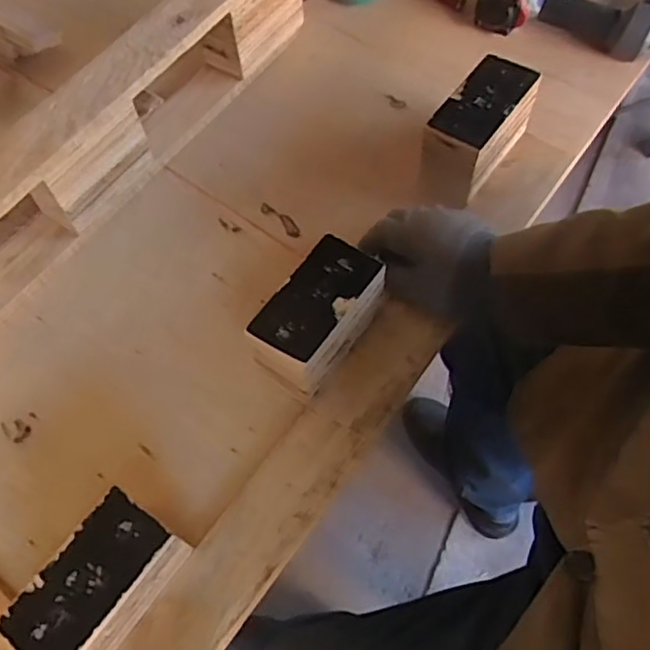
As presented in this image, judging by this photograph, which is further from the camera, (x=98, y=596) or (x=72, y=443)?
(x=72, y=443)

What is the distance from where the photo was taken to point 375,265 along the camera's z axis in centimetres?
52.5

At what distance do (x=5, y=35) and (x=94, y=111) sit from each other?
265 millimetres

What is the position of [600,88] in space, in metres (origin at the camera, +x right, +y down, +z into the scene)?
(0.319, -0.275, 0.750)

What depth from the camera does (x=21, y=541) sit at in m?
0.503

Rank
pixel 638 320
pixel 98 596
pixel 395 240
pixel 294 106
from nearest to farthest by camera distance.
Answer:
pixel 98 596
pixel 638 320
pixel 395 240
pixel 294 106

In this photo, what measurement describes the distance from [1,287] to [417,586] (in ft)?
2.658

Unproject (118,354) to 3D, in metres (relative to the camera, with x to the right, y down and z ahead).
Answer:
(-0.200, 0.028, 0.592)

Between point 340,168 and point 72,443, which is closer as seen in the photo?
point 72,443

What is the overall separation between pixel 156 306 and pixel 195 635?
0.998 ft

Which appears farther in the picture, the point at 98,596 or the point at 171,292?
the point at 171,292

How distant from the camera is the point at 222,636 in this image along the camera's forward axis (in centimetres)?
46.0

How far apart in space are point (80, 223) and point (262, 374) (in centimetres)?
24.3

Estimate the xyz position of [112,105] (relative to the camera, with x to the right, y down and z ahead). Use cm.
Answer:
(-20.2, -20.8, 58.0)

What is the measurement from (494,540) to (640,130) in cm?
102.7

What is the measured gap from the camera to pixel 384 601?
1.043 m

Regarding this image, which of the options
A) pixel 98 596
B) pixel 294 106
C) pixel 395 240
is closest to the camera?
pixel 98 596

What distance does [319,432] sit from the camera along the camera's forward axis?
1.756 feet

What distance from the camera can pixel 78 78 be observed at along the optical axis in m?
0.592

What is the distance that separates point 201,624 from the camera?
18.24 inches

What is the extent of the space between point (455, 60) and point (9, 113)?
0.532 metres

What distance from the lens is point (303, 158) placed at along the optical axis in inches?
27.80

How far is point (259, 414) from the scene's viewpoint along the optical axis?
0.556 m
